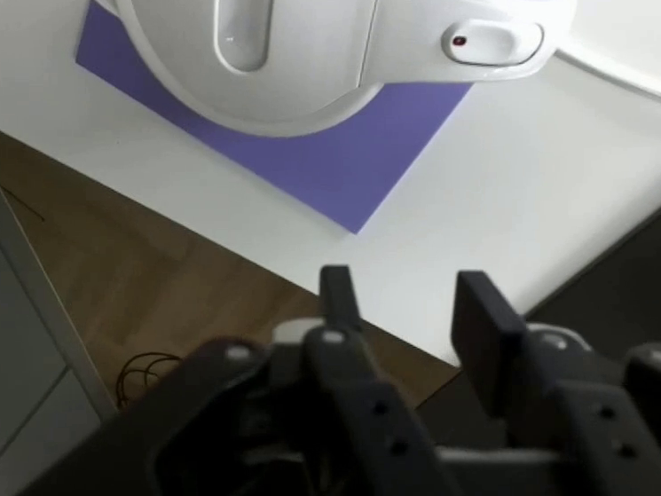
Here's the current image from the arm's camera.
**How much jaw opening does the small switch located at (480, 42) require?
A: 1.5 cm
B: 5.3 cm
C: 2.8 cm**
A

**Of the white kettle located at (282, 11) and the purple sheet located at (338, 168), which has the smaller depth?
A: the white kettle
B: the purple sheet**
A

